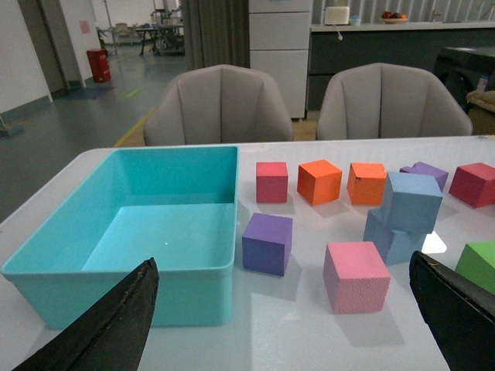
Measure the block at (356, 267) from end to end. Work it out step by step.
Actual size ~ 8.4 cm
Edge pixels: (356, 242), (356, 312)
Size in pixels = 312 - 242 = 70 px
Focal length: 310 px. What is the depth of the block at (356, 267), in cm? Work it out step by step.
Distance from the camera = focal length * actual size / size in pixels = 310 * 8.4 / 70 = 37.2 cm
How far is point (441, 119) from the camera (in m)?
0.955
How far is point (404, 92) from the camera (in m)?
1.009
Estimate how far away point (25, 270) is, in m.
0.342
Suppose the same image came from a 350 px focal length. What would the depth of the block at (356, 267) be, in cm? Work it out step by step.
Distance from the camera = focal length * actual size / size in pixels = 350 * 8.4 / 70 = 42.0 cm
